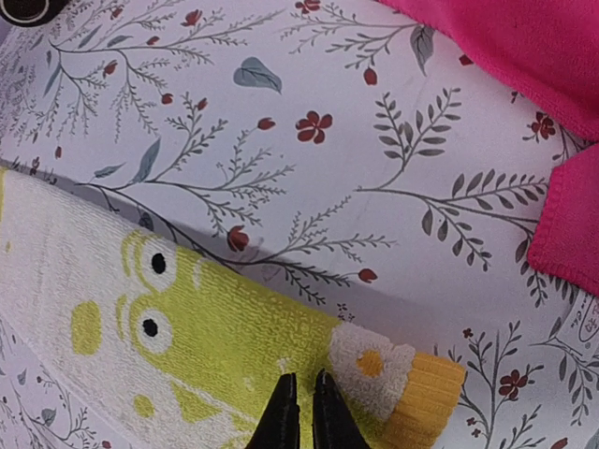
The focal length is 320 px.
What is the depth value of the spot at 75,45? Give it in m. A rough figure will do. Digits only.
0.22

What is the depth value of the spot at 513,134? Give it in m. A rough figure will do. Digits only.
0.12

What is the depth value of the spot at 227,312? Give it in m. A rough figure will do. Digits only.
0.12

